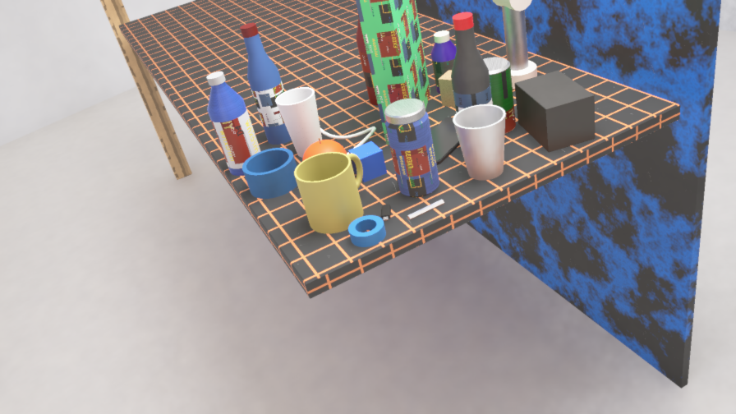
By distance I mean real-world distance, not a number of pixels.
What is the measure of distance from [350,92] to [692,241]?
75.7cm

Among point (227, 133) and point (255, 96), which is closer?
point (227, 133)

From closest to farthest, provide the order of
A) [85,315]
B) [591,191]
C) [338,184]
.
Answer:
[338,184]
[591,191]
[85,315]

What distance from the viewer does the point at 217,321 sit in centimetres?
203.6

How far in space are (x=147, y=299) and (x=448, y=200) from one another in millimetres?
1517

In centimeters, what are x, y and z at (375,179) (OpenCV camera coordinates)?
(1.3, -4.6, 110.1)

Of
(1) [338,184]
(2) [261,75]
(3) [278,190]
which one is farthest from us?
(2) [261,75]

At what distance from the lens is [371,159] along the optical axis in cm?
108.7

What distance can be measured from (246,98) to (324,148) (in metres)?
0.518

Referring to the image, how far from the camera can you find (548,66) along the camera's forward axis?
133.6 cm

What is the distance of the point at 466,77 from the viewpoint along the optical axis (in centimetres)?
101.8

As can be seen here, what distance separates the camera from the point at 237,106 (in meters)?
1.150

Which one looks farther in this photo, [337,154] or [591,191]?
[591,191]

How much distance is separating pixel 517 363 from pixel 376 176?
79.8cm

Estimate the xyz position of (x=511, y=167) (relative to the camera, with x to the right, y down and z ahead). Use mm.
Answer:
(229, -64, 1046)

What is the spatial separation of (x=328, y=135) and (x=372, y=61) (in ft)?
0.698

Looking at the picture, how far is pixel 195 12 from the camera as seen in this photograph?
2.317 meters

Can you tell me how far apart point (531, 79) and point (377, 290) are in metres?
1.036

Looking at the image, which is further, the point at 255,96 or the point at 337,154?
the point at 255,96

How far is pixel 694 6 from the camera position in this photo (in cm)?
105.0

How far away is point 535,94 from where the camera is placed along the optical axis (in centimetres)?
106.4

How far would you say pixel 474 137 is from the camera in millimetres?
980

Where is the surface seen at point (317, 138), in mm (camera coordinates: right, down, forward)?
(-93, -126, 1205)
